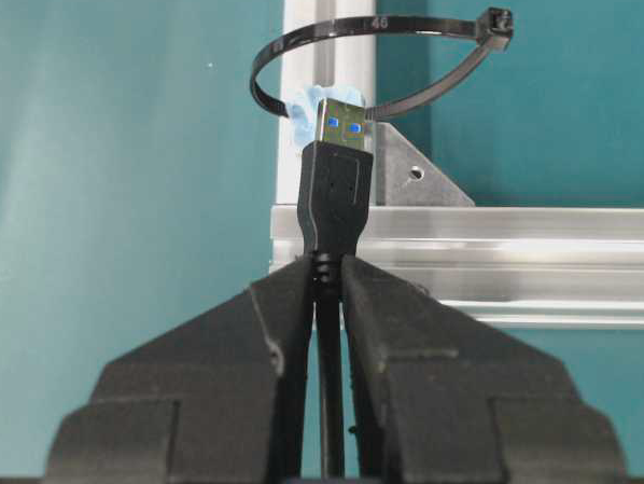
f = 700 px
Tell me the distance between the spot at (138, 312) and the corner bracket at (413, 179). (Unit: cm) Round it. Number only. Write 'null' for anything that's not in the picture.
9
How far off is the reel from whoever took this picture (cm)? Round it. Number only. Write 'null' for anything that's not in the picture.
null
